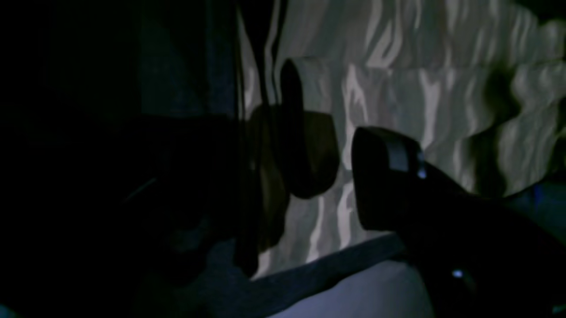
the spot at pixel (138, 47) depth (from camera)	9.0cm
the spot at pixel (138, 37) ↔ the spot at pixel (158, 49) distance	0.7cm
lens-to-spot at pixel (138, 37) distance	8.9cm
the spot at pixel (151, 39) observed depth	9.1cm
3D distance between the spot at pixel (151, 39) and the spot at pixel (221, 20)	2.9cm
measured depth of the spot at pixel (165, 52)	9.4cm
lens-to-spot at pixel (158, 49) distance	9.3cm
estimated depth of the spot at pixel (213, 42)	10.1cm
